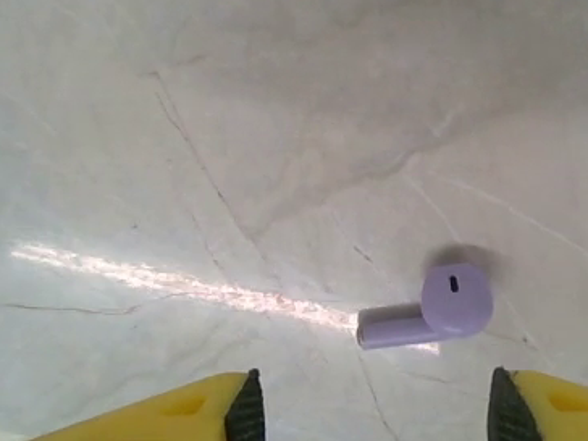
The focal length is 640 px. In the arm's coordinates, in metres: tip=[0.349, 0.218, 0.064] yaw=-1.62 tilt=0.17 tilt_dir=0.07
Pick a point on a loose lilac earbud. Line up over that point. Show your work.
Loose lilac earbud: pixel (430, 310)
Going straight down, the gripper lands at: (378, 253)
Offset right in the picture: about 0.012 m
Offset up in the picture: about -0.011 m
Picture right, in the arm's axes = (cos(yaw), sin(yaw)) = (cos(-1.62), sin(-1.62)) = (-0.049, -0.999)
Picture up, in the arm's axes = (-sin(yaw), cos(yaw)) = (0.999, -0.049)
Move = offset right * picture right + offset up * picture up = 0.012 * (-0.049, -0.999) + (-0.011) * (0.999, -0.049) = (-0.012, -0.011) m
Target = tip + move = (0.349, 0.218) + (-0.012, -0.011) = (0.337, 0.207) m
Length of the move = sqrt((-0.012)^2 + (-0.011)^2) = 0.016 m
Lined up already (within 0.02 m)? 0.016 < 0.02, so yes
